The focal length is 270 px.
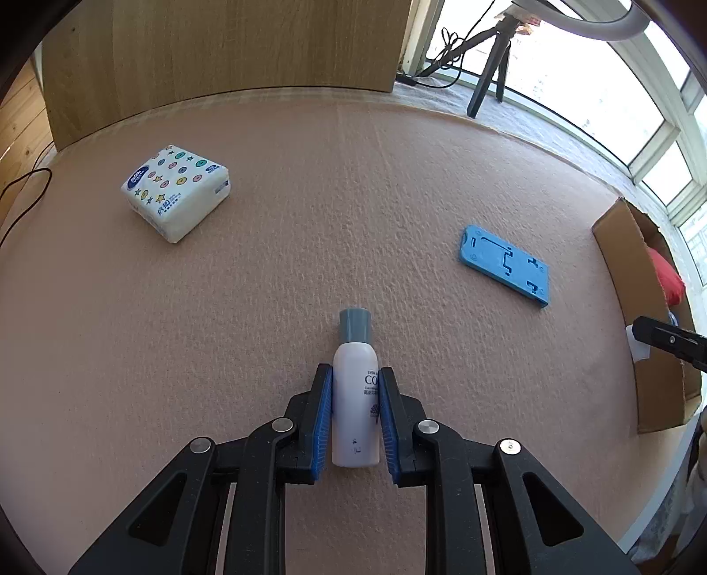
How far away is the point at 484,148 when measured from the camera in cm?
24.0

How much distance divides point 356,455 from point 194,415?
7.9 cm

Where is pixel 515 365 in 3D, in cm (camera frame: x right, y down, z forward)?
(9.8, 3.9, 14.1)

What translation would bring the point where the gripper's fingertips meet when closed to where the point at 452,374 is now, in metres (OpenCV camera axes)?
(0.052, 0.004, 0.003)

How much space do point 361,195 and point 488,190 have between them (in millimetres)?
119

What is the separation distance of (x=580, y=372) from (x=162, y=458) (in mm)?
272

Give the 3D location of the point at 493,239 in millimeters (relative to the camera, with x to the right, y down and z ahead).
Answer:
(99, -44, 172)

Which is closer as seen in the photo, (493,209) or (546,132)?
(493,209)

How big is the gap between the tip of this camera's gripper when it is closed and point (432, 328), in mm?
49

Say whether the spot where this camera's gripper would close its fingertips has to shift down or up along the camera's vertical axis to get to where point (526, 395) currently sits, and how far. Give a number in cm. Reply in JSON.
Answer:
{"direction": "down", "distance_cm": 2.2}

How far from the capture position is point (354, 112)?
229mm

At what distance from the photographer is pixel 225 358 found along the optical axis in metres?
0.120

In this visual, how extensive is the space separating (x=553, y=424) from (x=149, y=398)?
0.782 ft

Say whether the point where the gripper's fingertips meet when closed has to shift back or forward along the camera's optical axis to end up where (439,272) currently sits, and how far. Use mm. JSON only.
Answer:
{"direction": "forward", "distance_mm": 28}

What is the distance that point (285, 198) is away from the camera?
0.544 feet

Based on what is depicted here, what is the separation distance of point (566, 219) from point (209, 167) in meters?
0.329

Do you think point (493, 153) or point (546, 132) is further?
point (546, 132)

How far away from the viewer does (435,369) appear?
13.4 cm

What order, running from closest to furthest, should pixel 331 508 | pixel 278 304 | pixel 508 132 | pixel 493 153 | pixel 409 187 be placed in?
pixel 331 508, pixel 278 304, pixel 409 187, pixel 493 153, pixel 508 132

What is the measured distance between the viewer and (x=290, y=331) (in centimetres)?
13.1

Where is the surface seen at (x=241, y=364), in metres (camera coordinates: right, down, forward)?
(-0.055, 0.030, 0.121)

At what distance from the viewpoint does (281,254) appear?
0.148m

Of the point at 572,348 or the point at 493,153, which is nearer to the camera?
the point at 572,348

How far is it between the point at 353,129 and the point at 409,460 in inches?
9.80

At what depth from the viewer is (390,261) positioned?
15.7 centimetres

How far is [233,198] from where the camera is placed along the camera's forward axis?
16.1cm

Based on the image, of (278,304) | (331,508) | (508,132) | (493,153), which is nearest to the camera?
(331,508)
